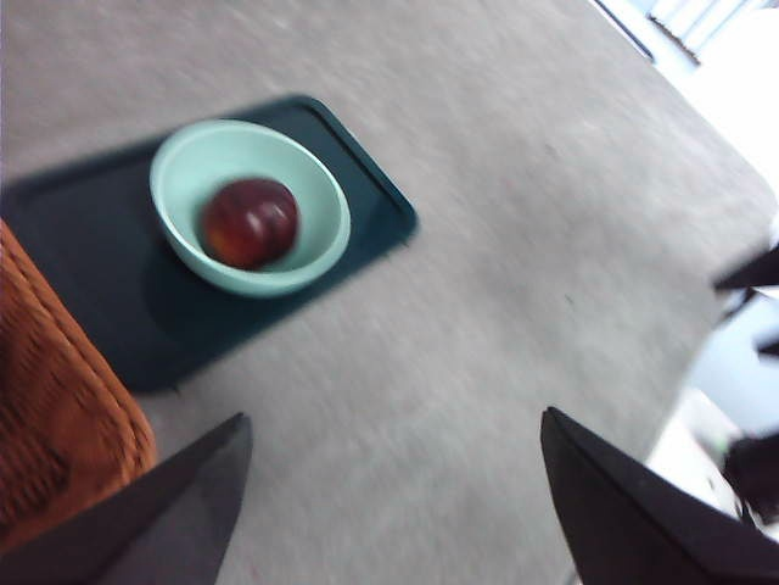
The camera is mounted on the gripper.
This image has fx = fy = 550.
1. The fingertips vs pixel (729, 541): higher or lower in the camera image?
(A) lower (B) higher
B
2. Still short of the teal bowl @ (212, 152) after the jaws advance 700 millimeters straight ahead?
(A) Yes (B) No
B
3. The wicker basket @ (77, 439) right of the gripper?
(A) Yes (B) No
B
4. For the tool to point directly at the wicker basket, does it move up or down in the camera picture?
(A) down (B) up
A
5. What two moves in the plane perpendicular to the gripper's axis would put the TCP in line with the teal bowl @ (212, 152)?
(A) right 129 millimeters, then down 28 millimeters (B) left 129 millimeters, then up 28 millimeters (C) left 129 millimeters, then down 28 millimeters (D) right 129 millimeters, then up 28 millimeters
B
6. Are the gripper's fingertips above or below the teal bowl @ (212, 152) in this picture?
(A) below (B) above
A
